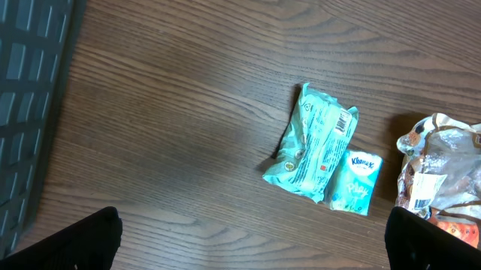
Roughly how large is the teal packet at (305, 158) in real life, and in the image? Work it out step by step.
Real size ≈ 12.0 cm
Endpoints: (291, 192), (333, 97)
Size in the image = √((333 − 291)² + (192 − 97)²) = 104 px
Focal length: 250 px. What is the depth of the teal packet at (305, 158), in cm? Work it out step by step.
Depth = focal length × real size ÷ size in the image = 250 × 12.0 ÷ 104 = 28.8 cm
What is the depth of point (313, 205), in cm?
31.6
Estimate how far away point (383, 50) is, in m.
0.29
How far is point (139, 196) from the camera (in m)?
0.30
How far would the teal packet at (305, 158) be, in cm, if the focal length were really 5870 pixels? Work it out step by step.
Depth = focal length × real size ÷ size in the image = 5870 × 12.0 ÷ 104 = 677.3 cm
